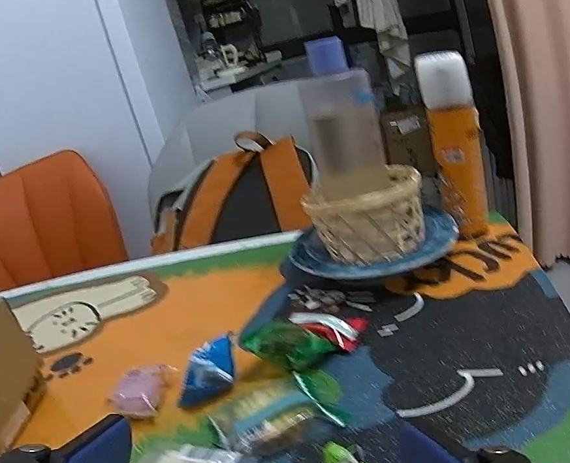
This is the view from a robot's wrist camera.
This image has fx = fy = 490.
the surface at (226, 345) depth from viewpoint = 0.35 m
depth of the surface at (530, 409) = 0.26 m
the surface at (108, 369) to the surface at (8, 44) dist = 1.15 m
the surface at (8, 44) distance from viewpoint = 1.13 m
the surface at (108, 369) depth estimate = 0.42 m
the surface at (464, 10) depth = 2.80 m
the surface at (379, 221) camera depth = 0.42 m
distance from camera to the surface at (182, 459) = 0.25 m
